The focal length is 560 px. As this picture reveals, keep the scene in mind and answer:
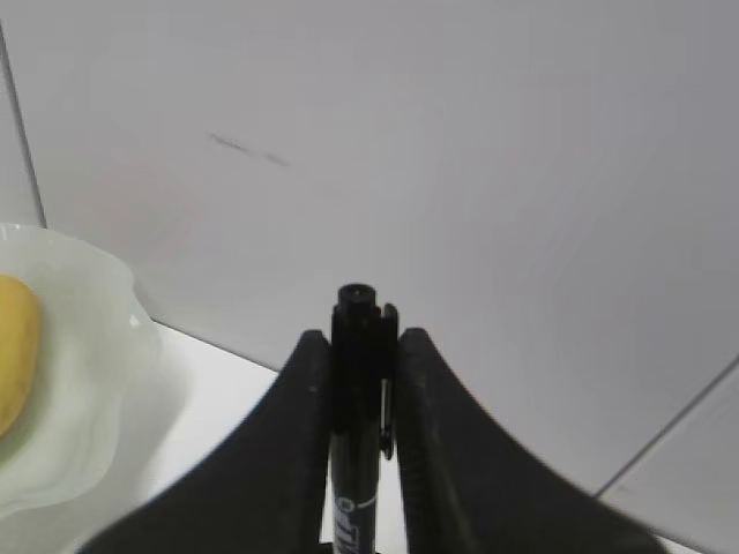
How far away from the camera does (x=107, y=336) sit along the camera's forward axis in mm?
348

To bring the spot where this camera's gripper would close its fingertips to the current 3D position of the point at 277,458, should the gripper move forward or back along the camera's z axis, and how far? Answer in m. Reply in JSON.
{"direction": "back", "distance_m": 0.047}

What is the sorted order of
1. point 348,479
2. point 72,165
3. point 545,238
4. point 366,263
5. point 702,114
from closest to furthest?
1. point 348,479
2. point 702,114
3. point 545,238
4. point 366,263
5. point 72,165

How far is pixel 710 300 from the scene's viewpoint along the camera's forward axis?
0.259 metres

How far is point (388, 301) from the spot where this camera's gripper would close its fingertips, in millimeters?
198

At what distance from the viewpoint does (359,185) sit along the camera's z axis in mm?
279

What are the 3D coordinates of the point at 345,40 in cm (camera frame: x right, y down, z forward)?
(-1.1, -9.0, 23.9)

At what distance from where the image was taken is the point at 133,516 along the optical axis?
6.2cm

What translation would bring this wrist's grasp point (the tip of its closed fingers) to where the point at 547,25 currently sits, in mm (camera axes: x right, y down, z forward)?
(67, -112, 92)

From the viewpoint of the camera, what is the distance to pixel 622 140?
0.752ft

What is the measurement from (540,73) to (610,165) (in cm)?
4.9

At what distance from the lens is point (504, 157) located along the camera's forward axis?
0.248 m

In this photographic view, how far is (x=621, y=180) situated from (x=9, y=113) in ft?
1.051

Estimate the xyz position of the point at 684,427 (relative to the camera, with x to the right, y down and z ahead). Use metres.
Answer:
(0.168, 0.093, 0.308)

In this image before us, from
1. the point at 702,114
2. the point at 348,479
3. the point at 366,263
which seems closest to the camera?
the point at 348,479

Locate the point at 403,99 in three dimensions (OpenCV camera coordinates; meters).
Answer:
(0.014, -0.068, 0.247)

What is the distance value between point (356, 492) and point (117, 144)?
259 millimetres

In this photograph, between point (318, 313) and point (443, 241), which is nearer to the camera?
point (443, 241)

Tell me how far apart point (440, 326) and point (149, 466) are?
0.178 metres

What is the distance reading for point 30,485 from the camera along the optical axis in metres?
0.299

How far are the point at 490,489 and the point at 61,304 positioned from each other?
365mm

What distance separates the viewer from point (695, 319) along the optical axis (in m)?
0.268

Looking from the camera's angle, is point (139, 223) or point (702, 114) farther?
point (139, 223)

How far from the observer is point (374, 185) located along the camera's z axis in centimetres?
27.7

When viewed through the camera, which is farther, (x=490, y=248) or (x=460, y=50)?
(x=490, y=248)

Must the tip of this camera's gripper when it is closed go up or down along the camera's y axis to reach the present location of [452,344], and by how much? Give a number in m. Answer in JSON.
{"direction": "down", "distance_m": 0.025}

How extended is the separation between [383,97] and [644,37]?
0.103m
